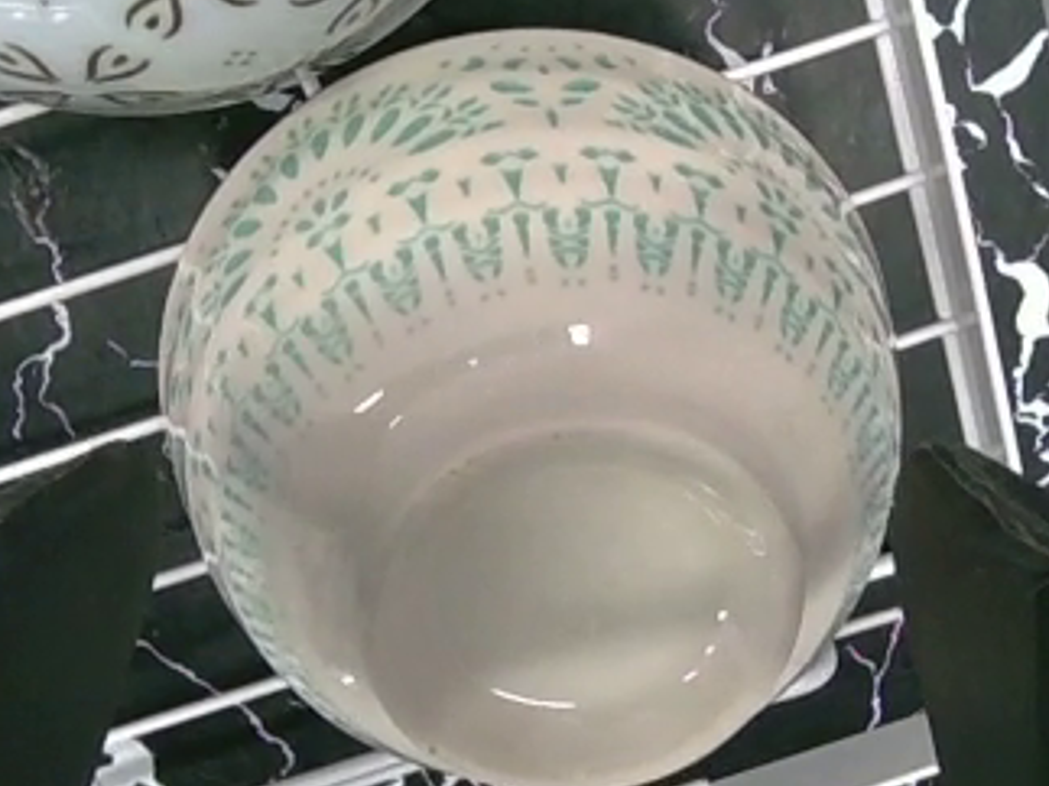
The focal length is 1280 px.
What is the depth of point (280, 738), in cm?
27.9
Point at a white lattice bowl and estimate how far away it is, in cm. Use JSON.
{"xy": [534, 378], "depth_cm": 14.1}
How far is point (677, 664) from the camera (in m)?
0.153
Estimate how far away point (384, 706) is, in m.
0.152
